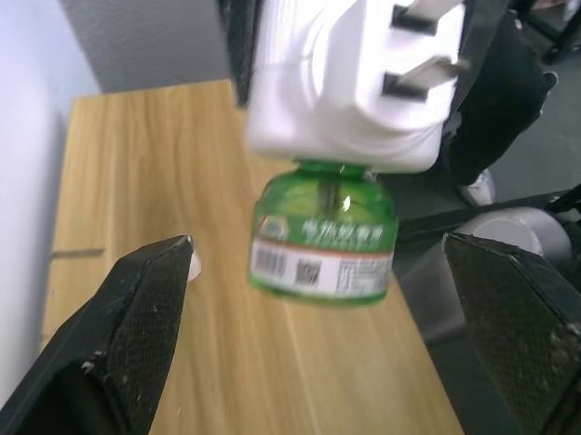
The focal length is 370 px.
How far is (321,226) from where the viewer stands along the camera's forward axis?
0.090 meters

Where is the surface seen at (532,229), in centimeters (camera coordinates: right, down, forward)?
(22.7, 1.1, 34.6)

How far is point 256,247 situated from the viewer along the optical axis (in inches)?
3.88

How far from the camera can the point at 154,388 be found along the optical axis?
0.071 m

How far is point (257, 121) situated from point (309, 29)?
0.025 meters

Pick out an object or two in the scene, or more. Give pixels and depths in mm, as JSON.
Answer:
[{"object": "bottle", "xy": [326, 236], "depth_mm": 90}, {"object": "prongs", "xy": [428, 74], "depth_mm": 70}, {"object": "white label", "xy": [324, 268], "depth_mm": 90}]

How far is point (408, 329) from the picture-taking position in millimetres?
280

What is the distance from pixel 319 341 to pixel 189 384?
95 mm

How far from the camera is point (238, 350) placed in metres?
0.263

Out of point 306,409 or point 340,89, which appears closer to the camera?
point 340,89

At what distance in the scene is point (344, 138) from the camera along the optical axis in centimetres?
8.7

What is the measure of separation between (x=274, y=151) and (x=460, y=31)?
58 millimetres

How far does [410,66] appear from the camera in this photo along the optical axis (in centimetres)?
7.9

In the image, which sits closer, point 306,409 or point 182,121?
point 306,409

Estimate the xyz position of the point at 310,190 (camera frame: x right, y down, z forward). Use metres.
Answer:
(0.005, -0.007, 0.094)

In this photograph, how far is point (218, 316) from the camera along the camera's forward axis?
276mm

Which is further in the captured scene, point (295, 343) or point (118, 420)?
point (295, 343)

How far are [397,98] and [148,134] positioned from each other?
34.4 cm
